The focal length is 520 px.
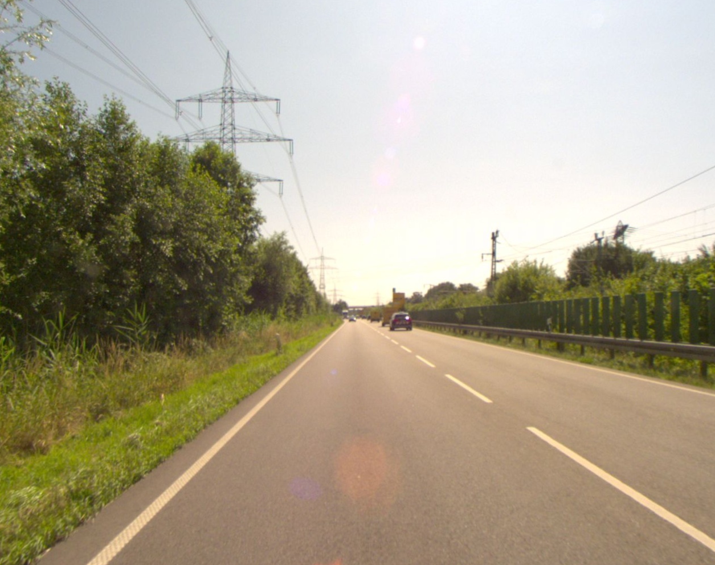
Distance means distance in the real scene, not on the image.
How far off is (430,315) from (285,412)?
43.3 m

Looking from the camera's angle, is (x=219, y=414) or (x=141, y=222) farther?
(x=141, y=222)

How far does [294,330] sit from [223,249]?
54.8ft

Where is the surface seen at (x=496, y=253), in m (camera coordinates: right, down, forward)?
(16.69, -3.41, 63.35)

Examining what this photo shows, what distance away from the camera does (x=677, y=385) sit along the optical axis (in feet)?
35.7

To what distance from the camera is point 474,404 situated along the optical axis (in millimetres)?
9001

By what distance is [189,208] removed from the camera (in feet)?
56.8

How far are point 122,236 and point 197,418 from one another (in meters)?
6.70

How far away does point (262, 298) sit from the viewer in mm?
37233

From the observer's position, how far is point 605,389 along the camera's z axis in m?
10.3

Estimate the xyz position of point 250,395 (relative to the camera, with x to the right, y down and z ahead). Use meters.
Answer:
(-2.16, 2.27, 10.20)

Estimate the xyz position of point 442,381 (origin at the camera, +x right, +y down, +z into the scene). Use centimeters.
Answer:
(196, 233, 1202)

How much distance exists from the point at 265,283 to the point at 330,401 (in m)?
28.5

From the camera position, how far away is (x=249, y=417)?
838 cm

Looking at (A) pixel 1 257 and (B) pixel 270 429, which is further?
(A) pixel 1 257

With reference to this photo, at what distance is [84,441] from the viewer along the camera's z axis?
22.3 feet

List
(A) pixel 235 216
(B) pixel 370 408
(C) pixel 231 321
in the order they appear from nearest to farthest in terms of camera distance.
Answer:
1. (B) pixel 370 408
2. (A) pixel 235 216
3. (C) pixel 231 321

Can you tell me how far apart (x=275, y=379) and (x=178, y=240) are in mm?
6646

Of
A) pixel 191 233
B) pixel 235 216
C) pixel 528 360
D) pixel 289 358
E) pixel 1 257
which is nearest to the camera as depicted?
pixel 1 257

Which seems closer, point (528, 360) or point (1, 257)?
point (1, 257)

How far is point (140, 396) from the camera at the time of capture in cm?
932

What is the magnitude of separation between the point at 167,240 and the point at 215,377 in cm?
605

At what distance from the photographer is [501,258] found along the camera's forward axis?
62.9 m
